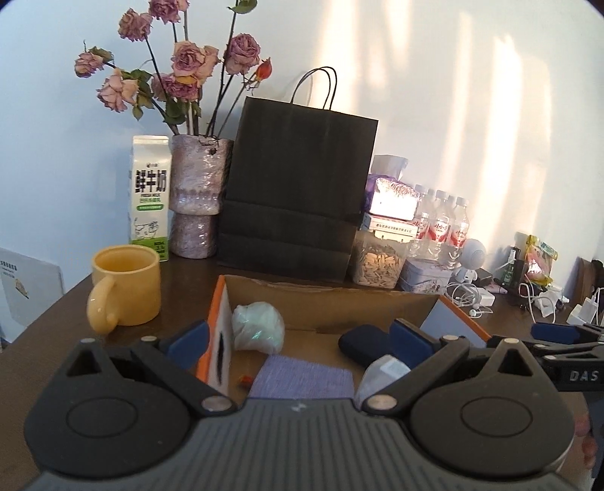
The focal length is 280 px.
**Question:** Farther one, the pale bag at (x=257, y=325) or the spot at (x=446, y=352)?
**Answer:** The pale bag at (x=257, y=325)

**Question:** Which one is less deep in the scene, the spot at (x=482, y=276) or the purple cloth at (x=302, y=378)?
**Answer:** The purple cloth at (x=302, y=378)

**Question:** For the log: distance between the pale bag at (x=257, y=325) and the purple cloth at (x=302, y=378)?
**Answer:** 7.4 cm

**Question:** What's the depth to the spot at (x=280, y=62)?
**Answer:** 52.2 cm

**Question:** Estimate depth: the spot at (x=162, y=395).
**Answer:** 5.7 cm

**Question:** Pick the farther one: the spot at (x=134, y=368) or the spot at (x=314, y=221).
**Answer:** The spot at (x=314, y=221)

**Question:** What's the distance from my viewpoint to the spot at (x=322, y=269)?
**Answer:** 55.6 cm

